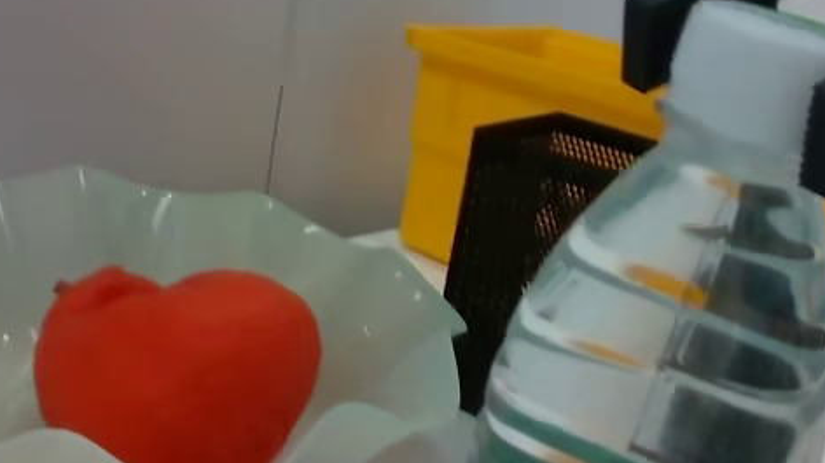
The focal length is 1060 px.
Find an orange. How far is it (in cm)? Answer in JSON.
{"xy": [175, 369], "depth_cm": 29.0}
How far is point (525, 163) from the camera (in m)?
0.378
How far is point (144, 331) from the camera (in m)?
0.297
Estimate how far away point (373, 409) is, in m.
0.271
